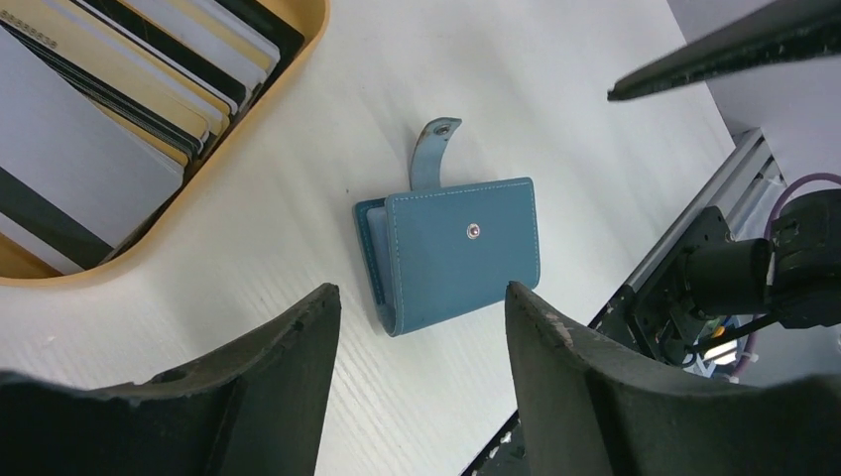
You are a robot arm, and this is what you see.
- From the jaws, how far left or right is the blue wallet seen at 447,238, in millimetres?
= right: 14
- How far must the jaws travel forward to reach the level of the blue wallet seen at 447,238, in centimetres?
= 7.4
